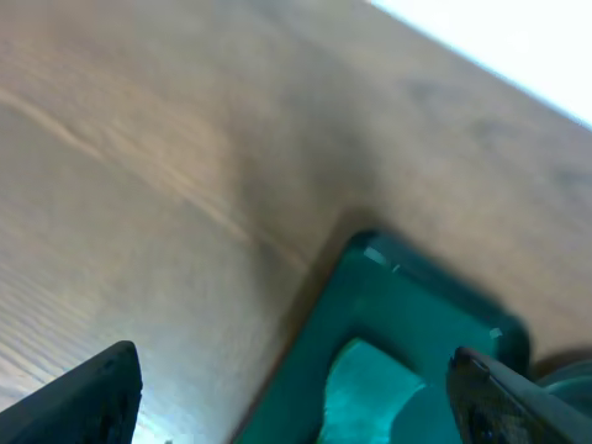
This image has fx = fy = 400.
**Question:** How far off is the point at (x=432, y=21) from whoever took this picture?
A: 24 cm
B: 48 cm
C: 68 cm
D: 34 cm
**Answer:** B

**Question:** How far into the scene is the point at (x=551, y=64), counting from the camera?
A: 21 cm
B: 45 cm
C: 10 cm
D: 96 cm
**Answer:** B

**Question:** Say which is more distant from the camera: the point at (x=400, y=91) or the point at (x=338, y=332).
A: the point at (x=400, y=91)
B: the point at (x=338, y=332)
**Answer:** A

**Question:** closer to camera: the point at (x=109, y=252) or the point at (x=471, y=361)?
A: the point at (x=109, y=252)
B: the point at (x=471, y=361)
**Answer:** B

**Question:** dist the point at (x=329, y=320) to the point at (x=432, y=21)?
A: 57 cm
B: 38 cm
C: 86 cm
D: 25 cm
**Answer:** B

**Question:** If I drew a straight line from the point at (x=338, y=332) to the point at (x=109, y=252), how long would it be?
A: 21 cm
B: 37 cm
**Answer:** A

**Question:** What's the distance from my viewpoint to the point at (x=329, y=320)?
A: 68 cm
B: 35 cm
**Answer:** B

